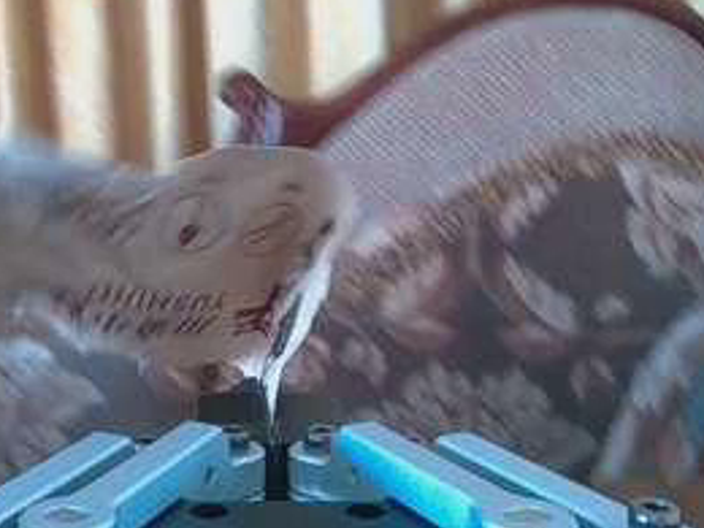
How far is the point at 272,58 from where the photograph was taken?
216.2 cm

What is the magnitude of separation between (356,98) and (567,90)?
1.054 feet

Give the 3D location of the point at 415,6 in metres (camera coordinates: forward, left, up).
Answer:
(2.166, -0.129, 0.529)

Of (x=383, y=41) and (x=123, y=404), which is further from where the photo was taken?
(x=383, y=41)

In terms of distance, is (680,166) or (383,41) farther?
(383,41)

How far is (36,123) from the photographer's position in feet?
7.153

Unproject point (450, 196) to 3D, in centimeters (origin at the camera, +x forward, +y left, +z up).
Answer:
(146.7, -13.1, 9.5)

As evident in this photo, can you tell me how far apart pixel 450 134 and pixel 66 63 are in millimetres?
953

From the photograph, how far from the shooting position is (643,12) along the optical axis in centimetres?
164.6

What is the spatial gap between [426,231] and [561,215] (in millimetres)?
176

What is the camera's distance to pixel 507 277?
1432mm

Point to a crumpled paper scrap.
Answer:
[85, 258]

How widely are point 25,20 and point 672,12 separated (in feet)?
4.213

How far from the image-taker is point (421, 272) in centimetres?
144.6

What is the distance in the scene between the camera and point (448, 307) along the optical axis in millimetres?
1436

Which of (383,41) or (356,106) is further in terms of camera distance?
(383,41)

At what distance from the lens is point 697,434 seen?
109.9 cm

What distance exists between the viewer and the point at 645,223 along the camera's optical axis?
1417mm
